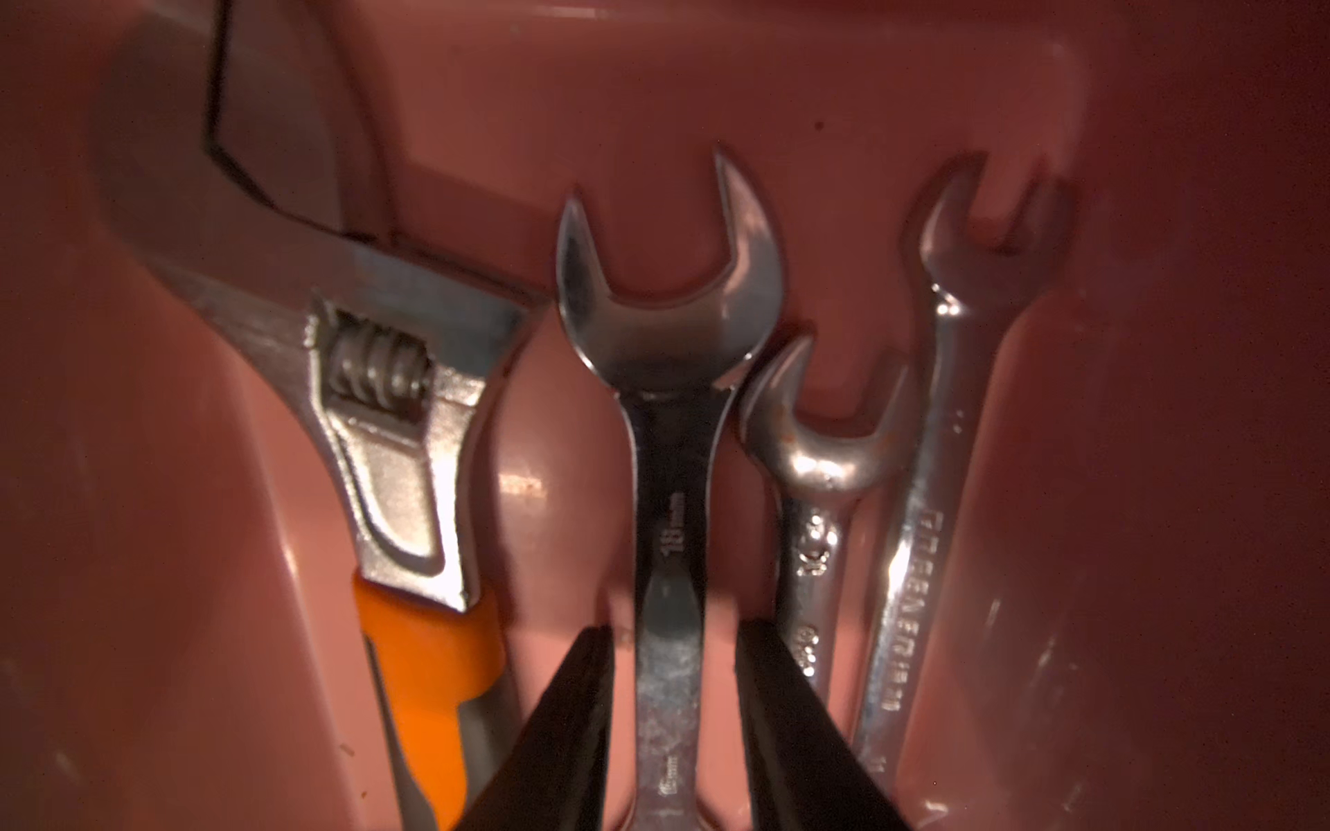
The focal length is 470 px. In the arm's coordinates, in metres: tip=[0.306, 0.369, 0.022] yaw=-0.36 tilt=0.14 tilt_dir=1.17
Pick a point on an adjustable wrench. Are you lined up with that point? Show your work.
Adjustable wrench: at (388, 431)
Going straight down, the gripper lands at: (684, 676)
Offset right in the picture ≈ -0.044 m
Offset up in the picture ≈ 0.054 m
Picture right, in the arm's axes = (cos(yaw), sin(yaw)) = (cos(-0.36), sin(-0.36)) = (0.936, -0.352)
Picture up, in the arm's axes = (-sin(yaw), cos(yaw)) = (0.352, 0.936)
Move = offset right · picture right + offset up · picture up = -0.044 · (0.936, -0.352) + 0.054 · (0.352, 0.936) = (-0.022, 0.066) m
New position = tip + move = (0.306, 0.369) + (-0.022, 0.066) = (0.284, 0.435) m
Length of the move = √((-0.022)² + 0.066²) = 0.070 m
Lined up (within 0.02 m)? 0.070 ≥ 0.02, so no
